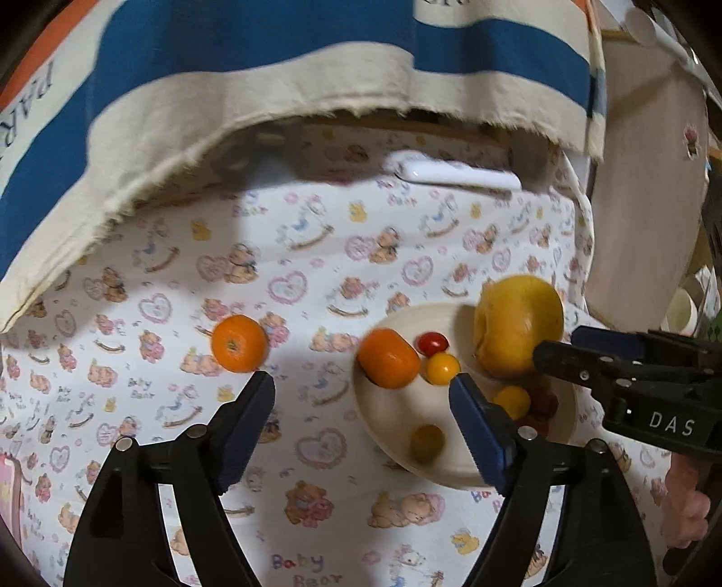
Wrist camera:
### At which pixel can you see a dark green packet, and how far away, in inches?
no dark green packet in view

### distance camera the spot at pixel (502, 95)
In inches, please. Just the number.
6.8

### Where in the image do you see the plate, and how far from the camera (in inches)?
(387, 433), 6.8 inches

